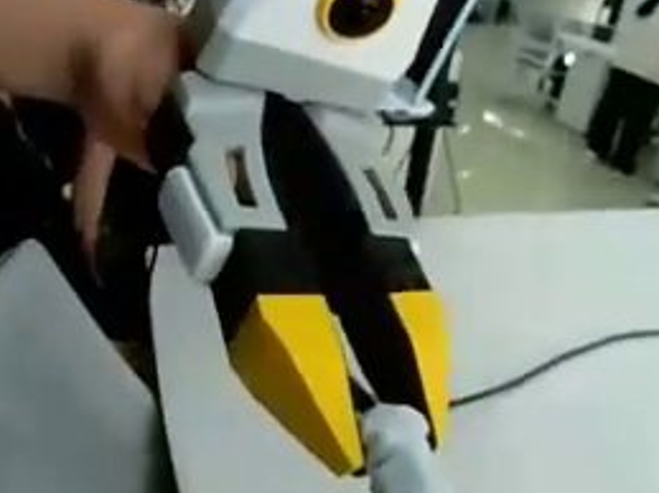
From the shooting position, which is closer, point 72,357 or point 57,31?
point 57,31

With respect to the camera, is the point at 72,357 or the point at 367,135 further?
the point at 72,357

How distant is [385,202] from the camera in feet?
0.611

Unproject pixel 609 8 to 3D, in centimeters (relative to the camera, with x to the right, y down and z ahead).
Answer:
(260.8, -250.0, 450.1)

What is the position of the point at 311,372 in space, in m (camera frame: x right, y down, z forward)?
(-0.005, 0.030, 0.128)

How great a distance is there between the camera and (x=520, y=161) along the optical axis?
10.348 ft

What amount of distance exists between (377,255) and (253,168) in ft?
0.154

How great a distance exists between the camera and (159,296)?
509 mm

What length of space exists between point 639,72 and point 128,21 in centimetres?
355.9

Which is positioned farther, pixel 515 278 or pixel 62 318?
pixel 515 278

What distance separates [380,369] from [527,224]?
2.032 feet

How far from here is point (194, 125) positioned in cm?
15.9

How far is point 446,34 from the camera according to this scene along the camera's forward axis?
576mm

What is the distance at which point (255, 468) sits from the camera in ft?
1.145

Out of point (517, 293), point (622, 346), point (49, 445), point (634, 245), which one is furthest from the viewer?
point (634, 245)

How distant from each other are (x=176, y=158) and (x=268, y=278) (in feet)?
0.167

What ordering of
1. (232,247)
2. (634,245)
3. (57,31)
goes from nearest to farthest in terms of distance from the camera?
(232,247) < (57,31) < (634,245)

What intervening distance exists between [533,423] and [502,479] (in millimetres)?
69

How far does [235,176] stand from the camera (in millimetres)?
161

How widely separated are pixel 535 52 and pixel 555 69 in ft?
1.231

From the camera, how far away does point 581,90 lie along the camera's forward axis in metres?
3.708

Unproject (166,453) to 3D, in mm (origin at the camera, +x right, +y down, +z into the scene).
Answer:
(-127, 146, 366)

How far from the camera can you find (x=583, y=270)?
2.038 feet
